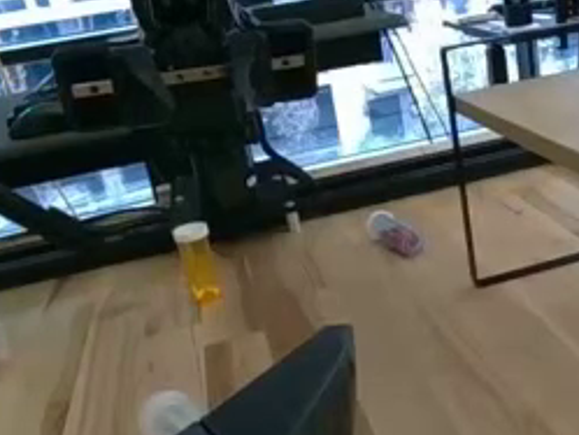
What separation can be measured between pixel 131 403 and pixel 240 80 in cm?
24.6

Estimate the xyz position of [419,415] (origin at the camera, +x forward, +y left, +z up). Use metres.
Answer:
(0.421, -0.075, -0.112)

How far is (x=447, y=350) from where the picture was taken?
0.48 metres

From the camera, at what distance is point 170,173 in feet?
2.60

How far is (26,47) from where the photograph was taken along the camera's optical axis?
337.3 centimetres

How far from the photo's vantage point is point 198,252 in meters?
0.63

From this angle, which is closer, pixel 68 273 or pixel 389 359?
pixel 389 359

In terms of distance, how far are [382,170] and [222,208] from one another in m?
0.18

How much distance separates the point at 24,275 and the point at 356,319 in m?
0.36

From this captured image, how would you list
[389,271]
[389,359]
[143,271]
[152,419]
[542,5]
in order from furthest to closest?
[542,5] > [143,271] > [389,271] > [389,359] > [152,419]

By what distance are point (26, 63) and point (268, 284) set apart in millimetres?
3030

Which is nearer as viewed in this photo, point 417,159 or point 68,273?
point 68,273

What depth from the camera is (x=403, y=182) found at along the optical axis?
0.79m

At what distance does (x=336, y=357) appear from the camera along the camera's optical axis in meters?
0.09

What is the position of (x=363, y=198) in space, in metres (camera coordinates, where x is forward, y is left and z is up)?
(0.781, -0.080, 0.019)

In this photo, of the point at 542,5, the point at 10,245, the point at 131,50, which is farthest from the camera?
the point at 542,5

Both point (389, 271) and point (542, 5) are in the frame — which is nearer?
point (389, 271)

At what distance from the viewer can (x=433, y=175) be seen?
0.79 metres

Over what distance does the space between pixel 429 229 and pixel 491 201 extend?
0.263ft

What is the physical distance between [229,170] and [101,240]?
0.14 meters

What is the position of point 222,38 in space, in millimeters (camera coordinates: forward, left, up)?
(599, 49, 138)

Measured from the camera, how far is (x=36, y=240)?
2.629 feet

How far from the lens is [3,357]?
2.015 feet
